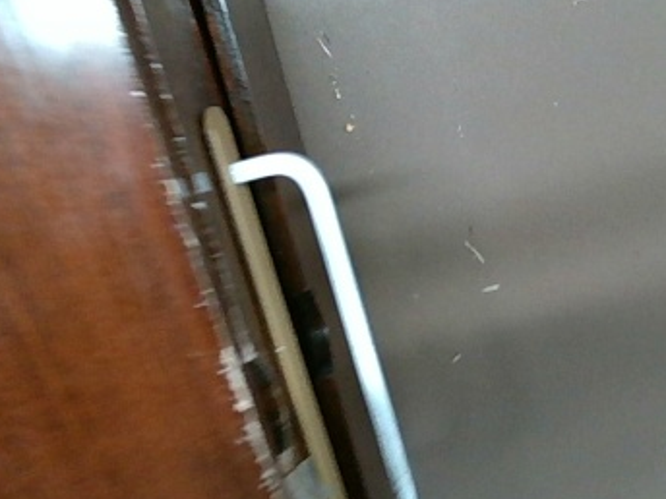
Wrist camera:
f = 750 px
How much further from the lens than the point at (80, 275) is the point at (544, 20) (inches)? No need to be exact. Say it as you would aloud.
Seven inches.

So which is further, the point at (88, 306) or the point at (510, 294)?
The point at (510, 294).

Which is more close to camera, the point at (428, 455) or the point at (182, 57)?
The point at (182, 57).

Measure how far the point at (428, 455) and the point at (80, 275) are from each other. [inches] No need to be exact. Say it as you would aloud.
Twelve inches.

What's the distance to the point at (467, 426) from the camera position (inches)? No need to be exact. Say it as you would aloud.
Eighteen inches.

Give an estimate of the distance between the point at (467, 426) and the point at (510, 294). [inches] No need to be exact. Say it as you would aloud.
Three inches.

